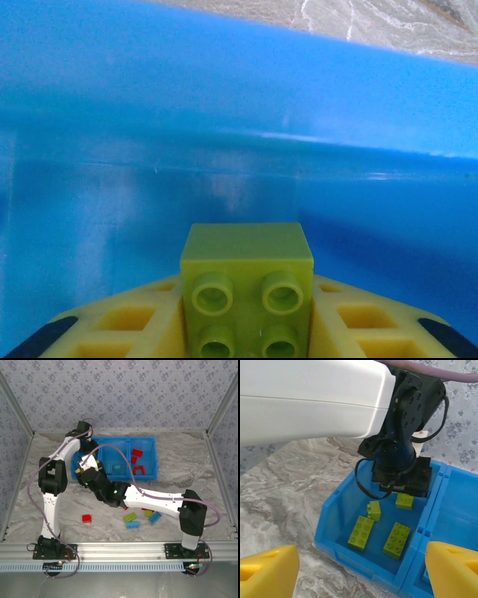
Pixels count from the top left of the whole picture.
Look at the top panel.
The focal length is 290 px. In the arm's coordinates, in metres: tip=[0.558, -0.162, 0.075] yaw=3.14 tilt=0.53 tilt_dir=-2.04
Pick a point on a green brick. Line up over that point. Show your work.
Green brick: pixel (246, 257)
Going straight down, the gripper lands at: (246, 289)
Offset right in the image: about -0.005 m
Offset up in the image: about 0.015 m
Image right, in the arm's axes = (cos(yaw), sin(yaw)) = (cos(3.14), sin(3.14)) = (-1.000, 0.002)
Image up, in the arm's axes = (-sin(yaw), cos(yaw)) = (-0.002, -1.000)
Move = offset right * image right + offset up * image up = -0.005 * (-1.000, 0.002) + 0.015 * (-0.002, -1.000) = (0.005, -0.015) m
Goal = tip + move = (0.558, -0.162) + (0.005, -0.015) = (0.563, -0.177) m
Length of the move = sqrt(0.005^2 + (-0.015)^2) = 0.016 m
Lined up before moving (within 0.02 m)? 0.016 < 0.02, so yes
